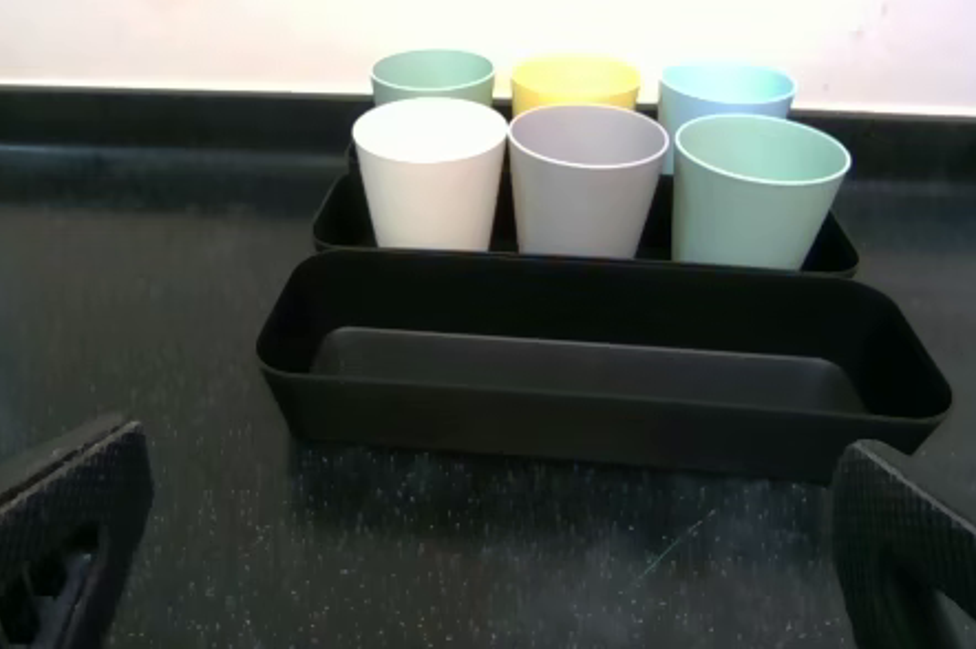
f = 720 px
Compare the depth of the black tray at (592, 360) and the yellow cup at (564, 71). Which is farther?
The yellow cup is more distant.

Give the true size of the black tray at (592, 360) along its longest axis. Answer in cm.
Looks like 28.0 cm.

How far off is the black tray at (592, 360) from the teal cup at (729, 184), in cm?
They're about 10.8 cm apart.

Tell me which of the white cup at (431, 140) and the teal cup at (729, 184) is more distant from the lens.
My answer is the white cup.

